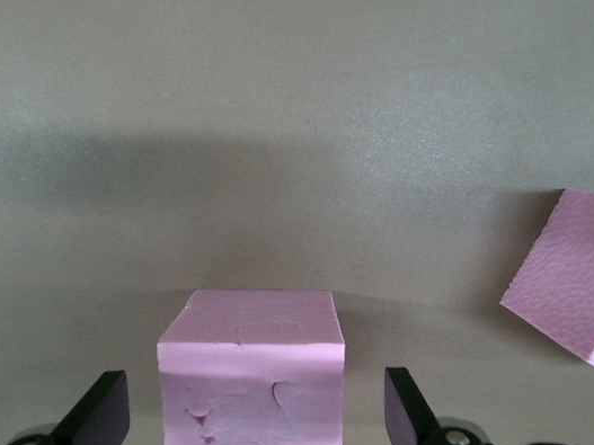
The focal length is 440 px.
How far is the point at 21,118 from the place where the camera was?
18.7 cm

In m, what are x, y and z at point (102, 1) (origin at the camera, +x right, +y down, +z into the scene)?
(-0.083, -0.094, 0.181)

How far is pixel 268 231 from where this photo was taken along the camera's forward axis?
0.197 metres

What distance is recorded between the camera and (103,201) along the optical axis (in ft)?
0.634

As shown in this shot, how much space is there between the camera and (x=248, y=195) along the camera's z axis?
19.4 centimetres

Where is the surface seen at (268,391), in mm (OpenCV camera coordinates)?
(-10, 57, 147)

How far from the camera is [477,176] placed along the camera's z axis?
0.195 meters

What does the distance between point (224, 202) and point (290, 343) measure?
0.247 feet

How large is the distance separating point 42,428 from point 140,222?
0.369 ft

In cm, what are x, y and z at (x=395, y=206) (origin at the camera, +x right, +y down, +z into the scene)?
(4.4, -0.7, 19.6)

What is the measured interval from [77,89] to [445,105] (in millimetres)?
161

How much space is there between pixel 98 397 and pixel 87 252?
0.086m

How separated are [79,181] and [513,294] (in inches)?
7.92

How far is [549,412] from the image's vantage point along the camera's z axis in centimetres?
21.3

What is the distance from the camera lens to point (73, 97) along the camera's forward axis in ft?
0.612

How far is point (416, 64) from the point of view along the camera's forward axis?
0.188 metres

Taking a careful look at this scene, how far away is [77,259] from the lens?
19.7cm

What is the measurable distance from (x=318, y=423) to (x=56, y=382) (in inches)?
5.33
